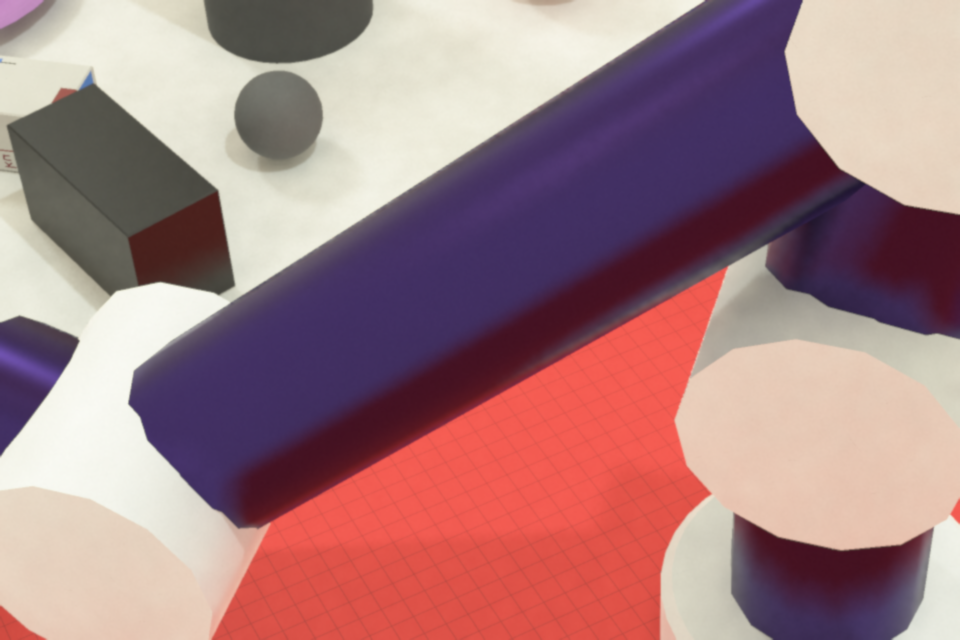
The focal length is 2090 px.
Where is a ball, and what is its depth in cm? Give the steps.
Location: (278, 114)
Edge pixels: (247, 83), (309, 145)
Apparent span = sqrt((309 - 247)^2 + (145 - 83)^2) = 88 px
Real span: about 4.2 cm
Depth = focal length * real span / apparent span = 2090 * 4.2 / 88 = 99.8 cm
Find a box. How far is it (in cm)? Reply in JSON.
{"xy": [119, 197], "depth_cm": 91.1}
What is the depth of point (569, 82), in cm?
105.1
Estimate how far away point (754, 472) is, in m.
0.67
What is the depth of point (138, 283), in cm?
91.2
